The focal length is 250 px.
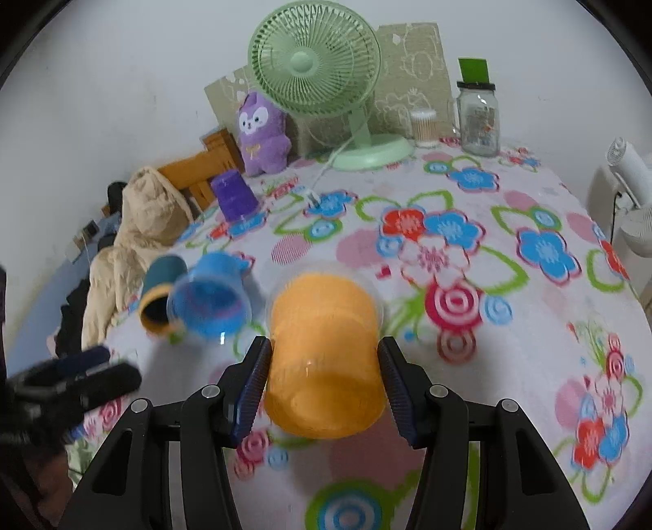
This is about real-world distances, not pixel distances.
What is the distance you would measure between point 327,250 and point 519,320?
0.662ft

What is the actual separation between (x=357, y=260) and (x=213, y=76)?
64.1 cm

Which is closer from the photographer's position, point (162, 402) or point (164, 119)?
point (162, 402)

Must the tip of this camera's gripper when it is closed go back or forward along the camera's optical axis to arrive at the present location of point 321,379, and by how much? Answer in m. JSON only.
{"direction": "back", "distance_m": 0.038}

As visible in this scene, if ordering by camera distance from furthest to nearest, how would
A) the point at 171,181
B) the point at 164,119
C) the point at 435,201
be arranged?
1. the point at 171,181
2. the point at 164,119
3. the point at 435,201

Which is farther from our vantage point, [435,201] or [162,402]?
[435,201]

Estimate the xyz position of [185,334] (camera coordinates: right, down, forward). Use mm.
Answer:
(-154, 61, 245)

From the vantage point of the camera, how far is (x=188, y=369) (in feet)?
0.681

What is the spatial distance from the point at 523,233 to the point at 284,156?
0.494m

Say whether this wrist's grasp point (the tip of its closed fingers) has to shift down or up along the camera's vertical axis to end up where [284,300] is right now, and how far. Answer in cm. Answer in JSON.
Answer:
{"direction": "up", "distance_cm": 2.5}

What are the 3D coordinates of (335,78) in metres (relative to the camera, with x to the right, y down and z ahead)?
(0.018, -0.286, 0.273)

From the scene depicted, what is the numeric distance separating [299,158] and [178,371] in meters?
0.535

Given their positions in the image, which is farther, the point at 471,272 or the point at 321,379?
the point at 471,272

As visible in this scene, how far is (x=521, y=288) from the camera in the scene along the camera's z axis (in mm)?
163

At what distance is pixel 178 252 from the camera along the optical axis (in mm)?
402

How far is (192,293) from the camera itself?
0.202 m

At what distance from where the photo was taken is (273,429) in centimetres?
15.0

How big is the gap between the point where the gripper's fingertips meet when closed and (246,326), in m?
0.123

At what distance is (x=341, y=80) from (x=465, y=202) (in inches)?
9.53

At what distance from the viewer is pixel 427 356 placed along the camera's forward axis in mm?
157

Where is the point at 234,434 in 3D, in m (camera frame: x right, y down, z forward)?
(-0.027, 0.047, 0.061)

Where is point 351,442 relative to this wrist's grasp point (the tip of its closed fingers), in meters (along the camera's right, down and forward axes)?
(0.016, 0.065, 0.002)

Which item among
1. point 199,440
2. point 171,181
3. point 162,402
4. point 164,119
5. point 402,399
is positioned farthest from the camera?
point 171,181

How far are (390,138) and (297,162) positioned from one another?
223 millimetres

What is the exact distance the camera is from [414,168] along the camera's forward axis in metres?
0.361

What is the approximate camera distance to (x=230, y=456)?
140 millimetres

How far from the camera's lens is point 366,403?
0.311 feet
